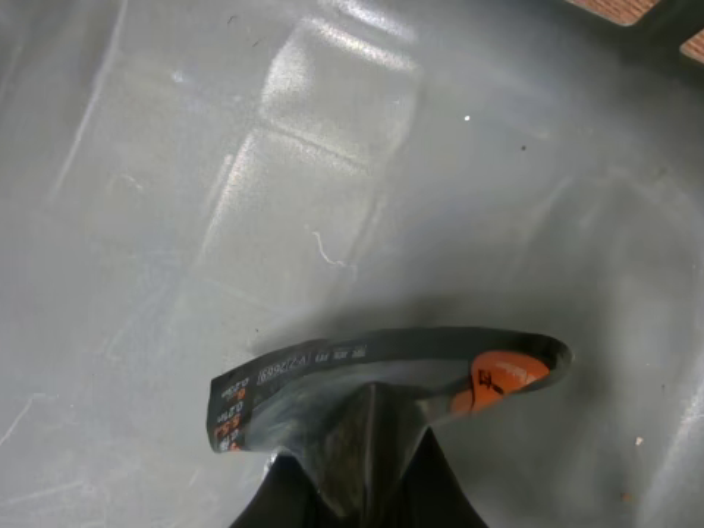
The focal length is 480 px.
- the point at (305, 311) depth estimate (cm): 11.1
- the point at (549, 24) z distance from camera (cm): 10.4
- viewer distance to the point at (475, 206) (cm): 11.0
